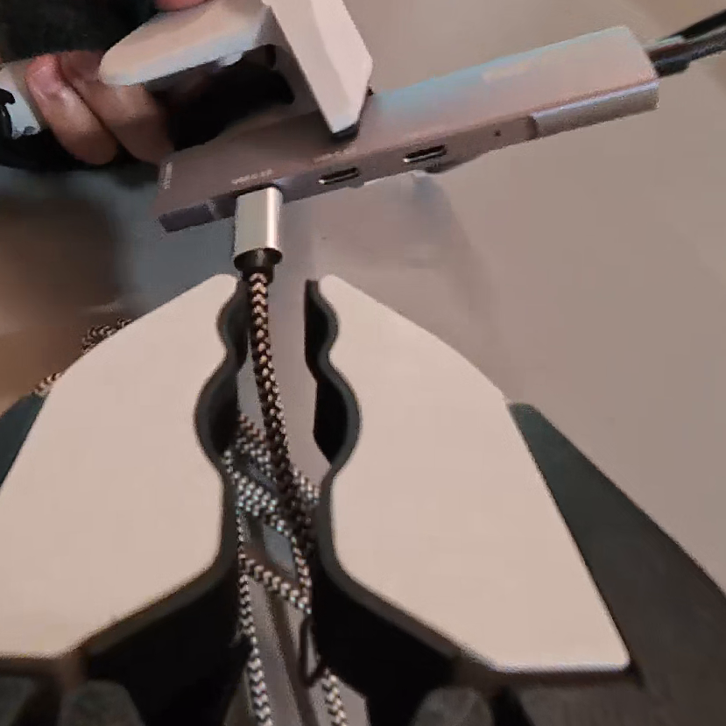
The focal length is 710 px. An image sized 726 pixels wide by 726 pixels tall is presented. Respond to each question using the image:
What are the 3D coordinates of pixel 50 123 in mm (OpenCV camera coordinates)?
(-100, -77, 210)

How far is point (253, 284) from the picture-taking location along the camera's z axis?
5.21 inches

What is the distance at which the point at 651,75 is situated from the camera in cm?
14.3

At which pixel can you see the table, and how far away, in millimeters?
(714, 348), 292 millimeters

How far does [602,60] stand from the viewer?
5.84 inches

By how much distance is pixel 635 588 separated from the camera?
0.253ft

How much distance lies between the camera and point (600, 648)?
2.79 inches

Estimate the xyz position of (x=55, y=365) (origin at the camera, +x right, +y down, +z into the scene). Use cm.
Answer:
(-9.2, 0.0, 19.9)

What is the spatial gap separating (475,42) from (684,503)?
9.89 inches

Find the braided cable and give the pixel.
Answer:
(263, 356)

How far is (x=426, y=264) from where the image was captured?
26.9cm

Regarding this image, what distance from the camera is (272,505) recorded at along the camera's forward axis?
19.7 cm

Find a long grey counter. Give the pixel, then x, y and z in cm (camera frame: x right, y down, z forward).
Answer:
[623,302], at (10.0, -2.5, 29.2)

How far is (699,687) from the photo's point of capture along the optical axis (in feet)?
0.226
